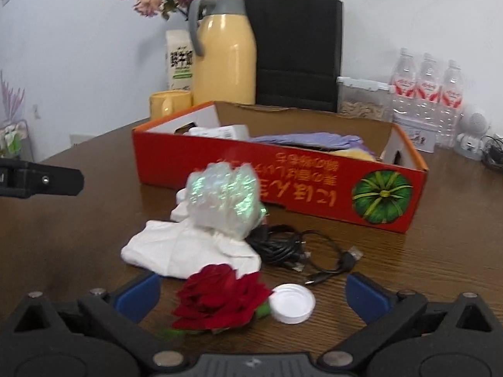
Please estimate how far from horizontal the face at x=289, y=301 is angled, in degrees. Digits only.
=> 4
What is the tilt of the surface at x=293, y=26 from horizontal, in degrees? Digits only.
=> 88
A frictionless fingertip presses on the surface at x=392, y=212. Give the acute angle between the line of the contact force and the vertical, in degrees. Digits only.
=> 88
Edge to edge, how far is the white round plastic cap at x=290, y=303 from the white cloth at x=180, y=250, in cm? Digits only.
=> 2.1
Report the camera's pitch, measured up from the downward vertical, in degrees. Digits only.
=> 64
